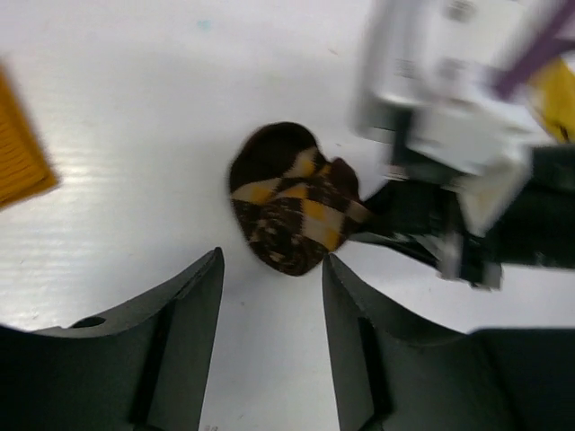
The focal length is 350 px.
what is the distance from camera to the point at x=446, y=308 minus the distance to the point at x=313, y=120
Answer in cm. Format: JSON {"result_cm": 6.1}
what is the distance from camera to the point at x=358, y=140 minus the distance to the roll at pixel x=293, y=211
Answer in cm. Format: JSON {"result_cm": 8.0}
what is the distance from camera to the point at x=364, y=185 minus the distance to the point at x=334, y=205
Answer in cm. Format: JSON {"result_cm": 7.3}
I want to know how far the point at x=219, y=318 is from the roll at pixel x=293, y=211. Answer in cm. Format: JSON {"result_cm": 9.0}
dist the point at x=446, y=308 to the point at x=126, y=142? Answer in cm. Format: JSON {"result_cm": 30.9}
Judging from the image, how far is the point at x=334, y=205 from the point at x=313, y=120? Answer in cm. Format: JSON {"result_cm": 8.6}
